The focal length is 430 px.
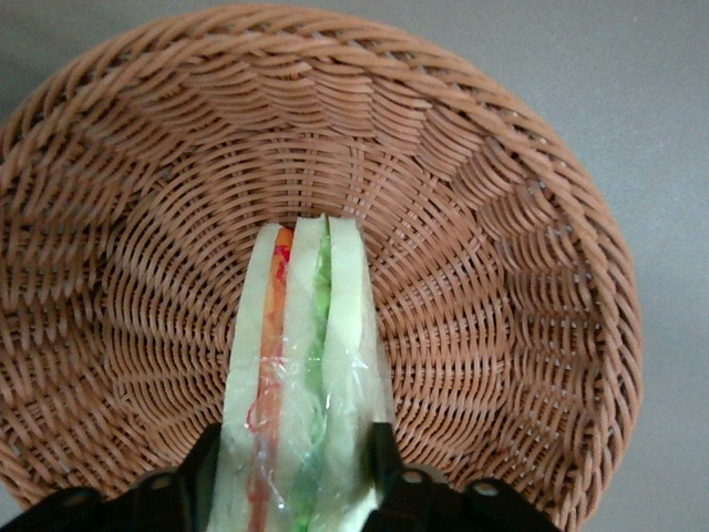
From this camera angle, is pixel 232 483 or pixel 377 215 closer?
pixel 232 483

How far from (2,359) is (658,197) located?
0.31m

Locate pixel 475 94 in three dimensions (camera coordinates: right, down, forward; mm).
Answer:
(40, -60, 145)

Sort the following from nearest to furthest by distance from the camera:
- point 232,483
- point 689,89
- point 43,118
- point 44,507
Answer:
point 44,507 < point 232,483 < point 43,118 < point 689,89

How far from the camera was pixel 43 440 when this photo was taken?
212 mm

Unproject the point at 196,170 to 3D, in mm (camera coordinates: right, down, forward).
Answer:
(-75, -47, 199)

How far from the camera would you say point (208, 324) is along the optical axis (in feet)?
0.72

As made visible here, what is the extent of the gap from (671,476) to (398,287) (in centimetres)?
19.3

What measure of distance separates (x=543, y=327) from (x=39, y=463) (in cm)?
24.9

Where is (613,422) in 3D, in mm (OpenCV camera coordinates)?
(102, 60, 170)

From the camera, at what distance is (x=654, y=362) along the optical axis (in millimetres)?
221

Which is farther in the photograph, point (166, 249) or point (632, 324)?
point (166, 249)

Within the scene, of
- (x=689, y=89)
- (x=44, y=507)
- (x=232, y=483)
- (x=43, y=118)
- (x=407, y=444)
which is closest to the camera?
(x=44, y=507)

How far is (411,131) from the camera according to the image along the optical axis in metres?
0.17

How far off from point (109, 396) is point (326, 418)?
0.16 metres

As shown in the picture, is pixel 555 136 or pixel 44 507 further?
pixel 555 136

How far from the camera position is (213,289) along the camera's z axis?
0.710 feet

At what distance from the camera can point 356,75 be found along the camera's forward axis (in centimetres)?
15.3

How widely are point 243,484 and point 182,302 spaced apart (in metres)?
0.11

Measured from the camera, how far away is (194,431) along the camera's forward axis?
23.8cm

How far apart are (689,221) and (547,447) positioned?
0.410 feet

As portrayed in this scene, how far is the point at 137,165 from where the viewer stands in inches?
7.64

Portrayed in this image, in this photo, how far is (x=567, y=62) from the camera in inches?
7.30
